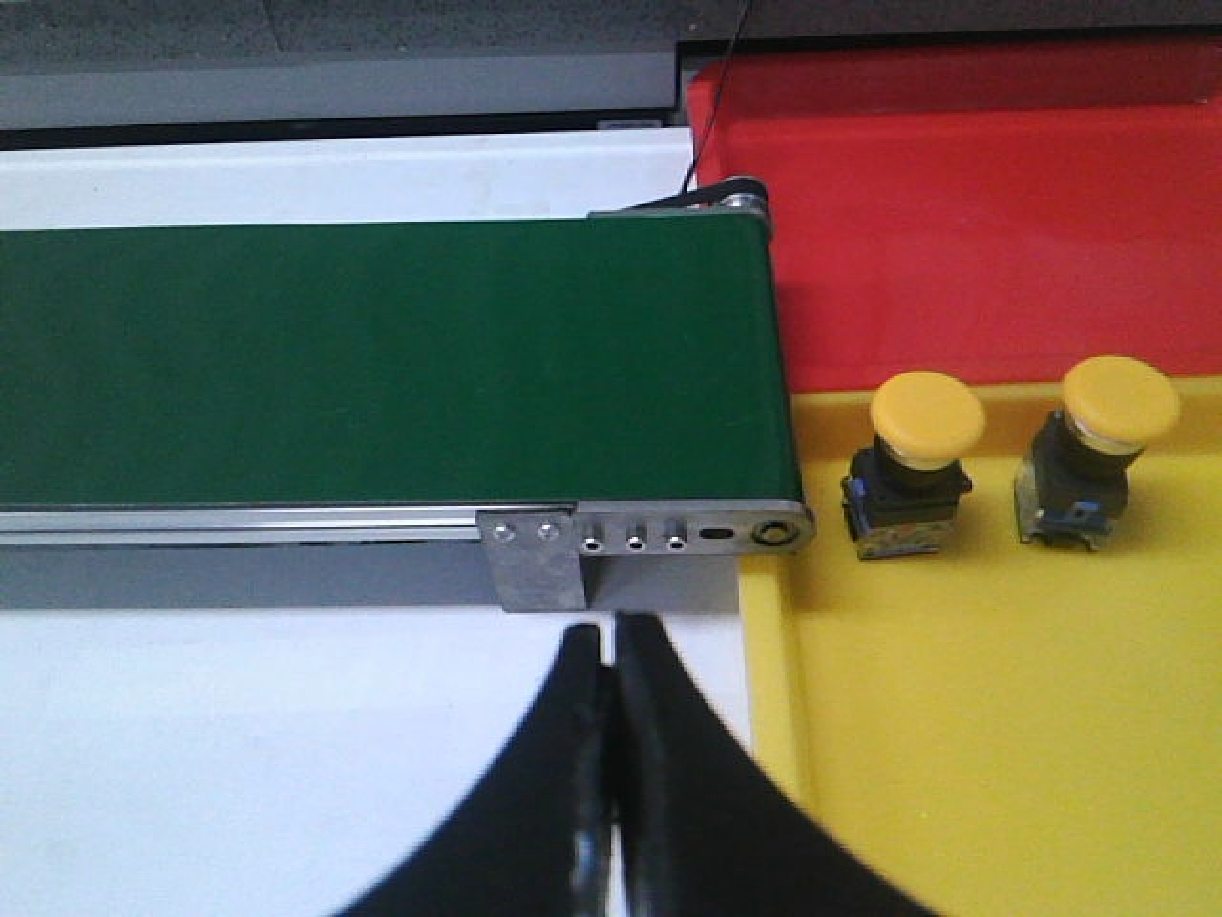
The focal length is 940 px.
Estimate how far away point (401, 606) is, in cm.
37.4
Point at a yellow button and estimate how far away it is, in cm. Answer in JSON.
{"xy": [927, 415], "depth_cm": 32.1}
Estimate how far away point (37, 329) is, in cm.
37.7
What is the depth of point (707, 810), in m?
0.073
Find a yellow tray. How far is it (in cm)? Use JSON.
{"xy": [990, 707], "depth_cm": 33.5}
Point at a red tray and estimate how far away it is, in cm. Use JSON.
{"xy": [999, 211], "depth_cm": 50.3}
